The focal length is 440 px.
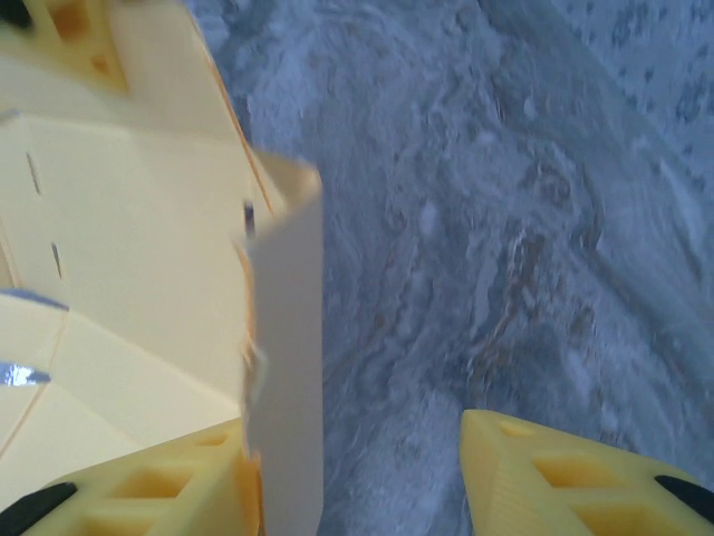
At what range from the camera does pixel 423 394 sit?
280mm

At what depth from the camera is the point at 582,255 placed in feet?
1.14

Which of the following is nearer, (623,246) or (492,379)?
(492,379)

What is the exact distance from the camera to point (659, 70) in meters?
0.44

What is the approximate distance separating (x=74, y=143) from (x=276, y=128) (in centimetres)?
21.4

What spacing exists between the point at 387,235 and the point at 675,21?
1.181 feet

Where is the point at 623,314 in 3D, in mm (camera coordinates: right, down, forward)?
(200, 35, 326)

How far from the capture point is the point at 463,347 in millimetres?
298

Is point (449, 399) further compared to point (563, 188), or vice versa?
point (563, 188)

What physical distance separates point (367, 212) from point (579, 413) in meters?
0.20

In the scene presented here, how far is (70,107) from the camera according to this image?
0.16m

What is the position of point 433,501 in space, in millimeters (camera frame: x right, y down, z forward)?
(43, 135, 251)

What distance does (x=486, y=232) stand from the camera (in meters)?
0.35

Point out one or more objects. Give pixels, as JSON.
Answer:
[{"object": "paper box", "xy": [285, 369]}]

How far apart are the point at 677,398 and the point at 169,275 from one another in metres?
0.33

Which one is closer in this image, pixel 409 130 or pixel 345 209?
pixel 345 209

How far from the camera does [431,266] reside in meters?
0.33

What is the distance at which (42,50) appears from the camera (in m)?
0.11
